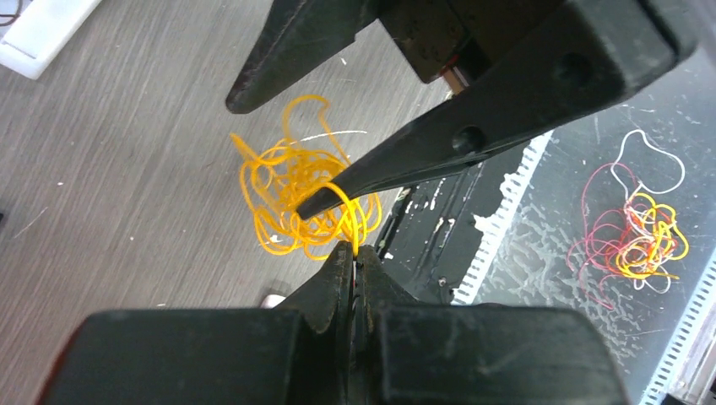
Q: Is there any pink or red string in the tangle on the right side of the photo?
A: Yes, there is pinkish-red string in that tangle.
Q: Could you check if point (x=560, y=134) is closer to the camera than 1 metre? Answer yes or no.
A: yes
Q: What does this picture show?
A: Black gripper jaws hold a tangled clump of strings above a grey surface, with another tangle of strings lying on a dark mat to the right.
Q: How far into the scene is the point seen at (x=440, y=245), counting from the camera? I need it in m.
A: 0.413
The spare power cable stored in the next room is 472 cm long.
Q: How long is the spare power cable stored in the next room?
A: 472 cm
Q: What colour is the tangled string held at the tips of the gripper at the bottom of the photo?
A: It is yellow-orange.
